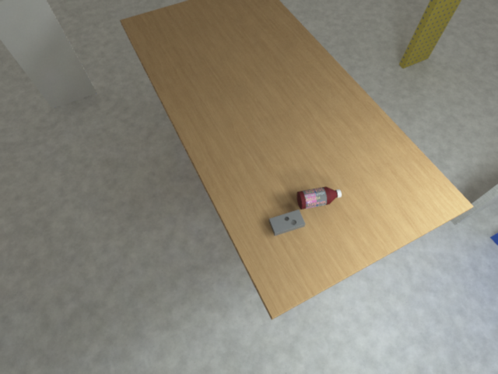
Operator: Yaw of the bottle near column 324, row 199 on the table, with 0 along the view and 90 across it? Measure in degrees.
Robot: 79
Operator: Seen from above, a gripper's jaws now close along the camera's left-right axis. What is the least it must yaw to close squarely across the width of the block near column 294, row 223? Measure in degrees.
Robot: 72
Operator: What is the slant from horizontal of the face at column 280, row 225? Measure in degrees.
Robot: 0
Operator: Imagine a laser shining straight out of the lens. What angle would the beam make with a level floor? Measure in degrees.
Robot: 61
